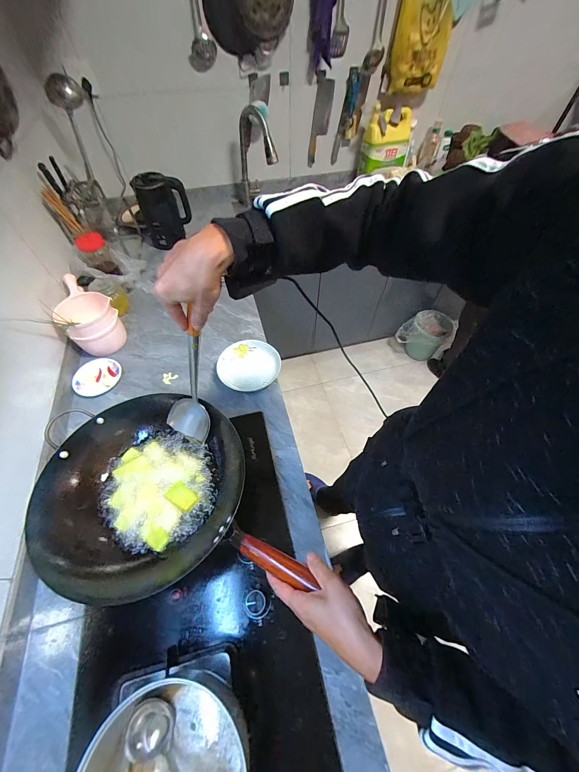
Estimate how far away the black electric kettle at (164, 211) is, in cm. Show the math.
Opposite edges: (146, 172), (169, 249)
Real size ≈ 31.9 cm
Apparent size = √((169 − 146)² + (249 − 172)²) = 80 px
Focal length ≈ 280 px
Depth = focal length × real size / apparent size = 280 × 31.9 / 80 = 111.7 cm
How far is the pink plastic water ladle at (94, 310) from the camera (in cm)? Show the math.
Opposite edges: (60, 302), (126, 342)
Real size ≈ 23.7 cm
Apparent size = √((126 − 60)² + (342 − 302)²) = 77 px
Depth = focal length × real size / apparent size = 280 × 23.7 / 77 = 86.2 cm
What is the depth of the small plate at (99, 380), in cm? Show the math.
Opposite edges: (72, 378), (120, 377)
Real size ≈ 14.3 cm
Apparent size = √((120 − 72)² + (378 − 377)²) = 48 px
Depth = focal length × real size / apparent size = 280 × 14.3 / 48 = 83.4 cm
